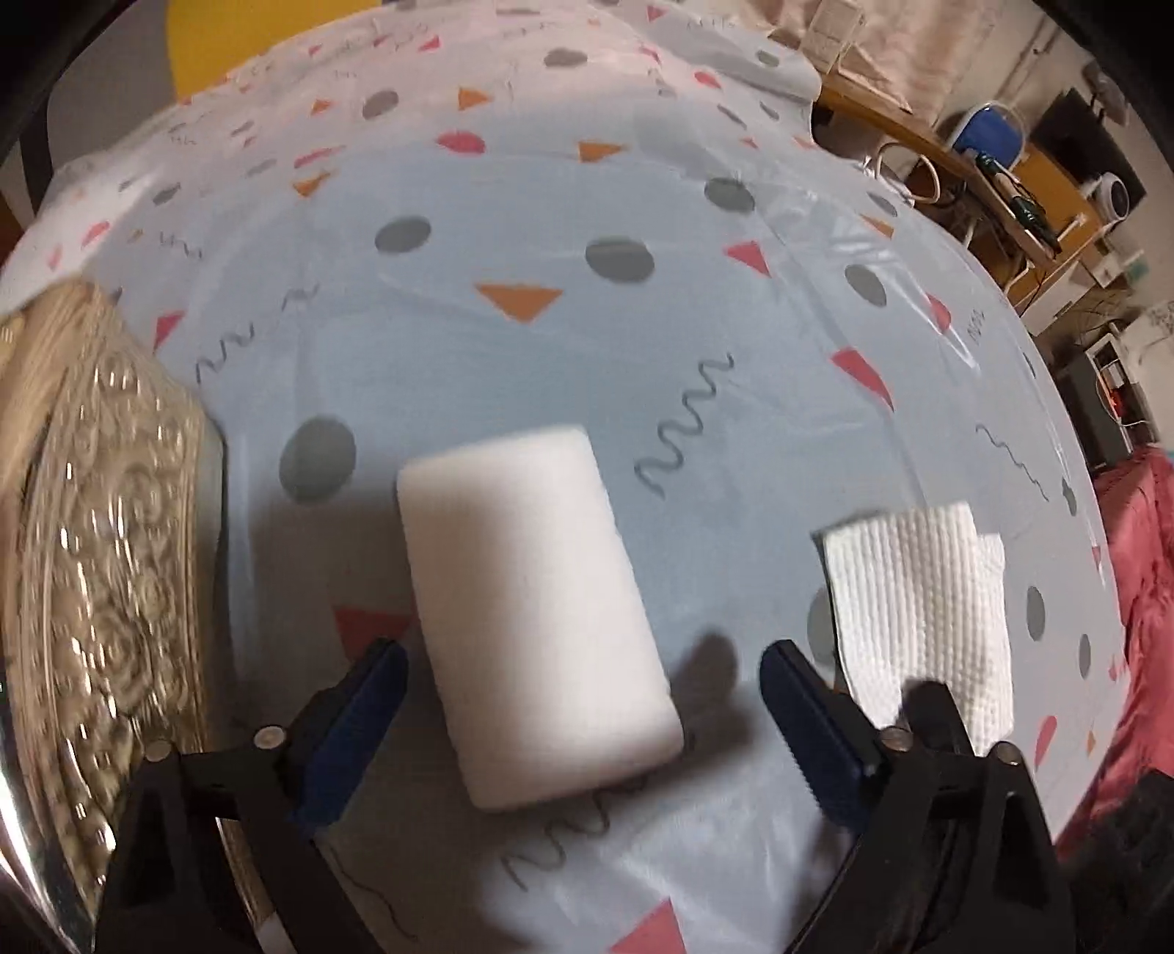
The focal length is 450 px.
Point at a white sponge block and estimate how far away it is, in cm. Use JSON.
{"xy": [539, 613], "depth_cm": 10.1}
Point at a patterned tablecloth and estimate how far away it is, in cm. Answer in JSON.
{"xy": [513, 366], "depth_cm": 16.0}
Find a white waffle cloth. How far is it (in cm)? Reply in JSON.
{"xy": [920, 613], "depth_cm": 12.9}
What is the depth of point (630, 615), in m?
0.105
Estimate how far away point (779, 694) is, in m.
0.101
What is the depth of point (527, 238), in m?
0.183
